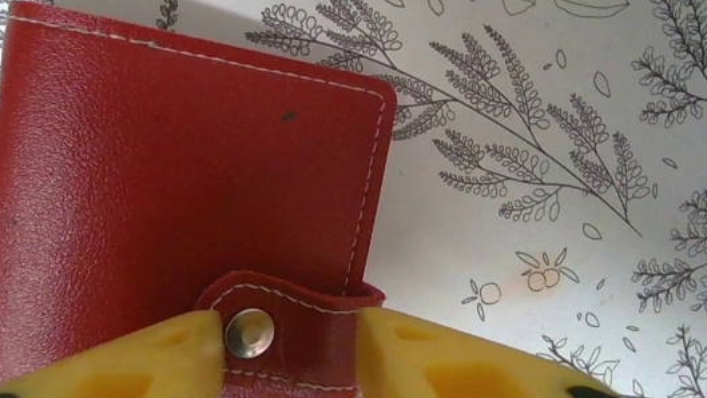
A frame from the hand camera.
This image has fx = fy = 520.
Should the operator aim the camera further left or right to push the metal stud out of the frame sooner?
right
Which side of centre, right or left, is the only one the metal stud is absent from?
right
